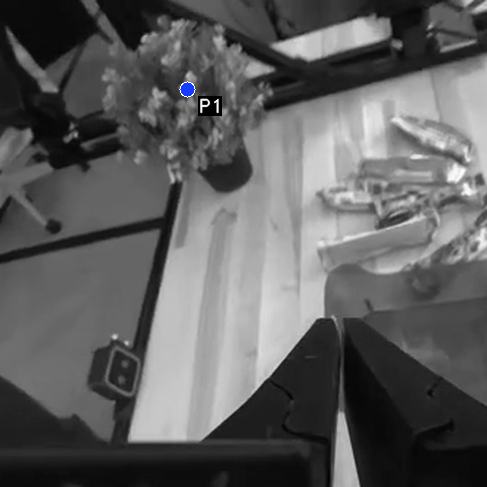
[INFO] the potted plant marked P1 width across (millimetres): 182
